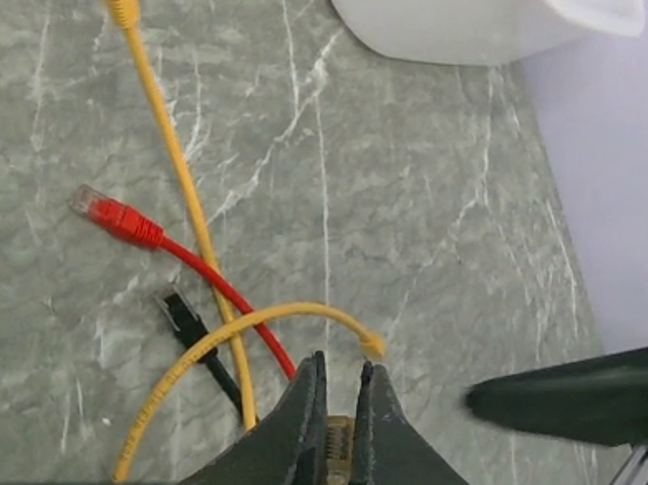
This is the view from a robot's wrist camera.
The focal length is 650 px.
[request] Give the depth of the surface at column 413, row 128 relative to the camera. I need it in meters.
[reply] 0.537
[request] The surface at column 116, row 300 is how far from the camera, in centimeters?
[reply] 30.9
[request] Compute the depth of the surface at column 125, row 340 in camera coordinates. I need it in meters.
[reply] 0.306
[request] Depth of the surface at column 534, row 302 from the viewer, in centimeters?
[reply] 61.8
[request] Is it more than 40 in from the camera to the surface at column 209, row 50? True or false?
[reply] False
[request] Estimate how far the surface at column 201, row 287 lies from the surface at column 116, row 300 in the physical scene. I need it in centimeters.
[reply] 4.8
